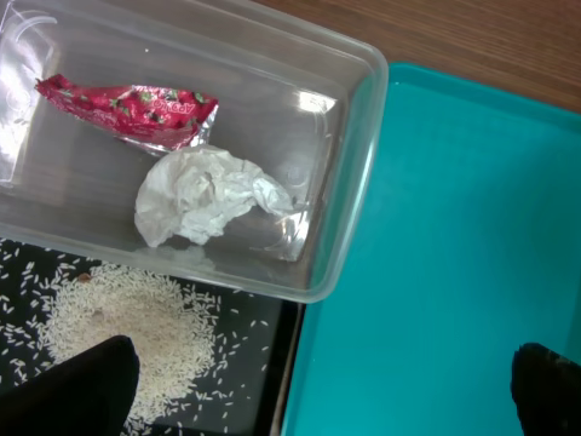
**Looking at this frame, how far are the fingertips from the red snack wrapper seen at x=160, y=119? Give it in m.**
0.294 meters

**Would a move to the left bring the gripper in line with the white napkin seen at x=202, y=188?**
yes

**find the forward offset of the white napkin seen at x=202, y=188 from the fingertips along the tool axis
Give it in m.**
0.231 meters

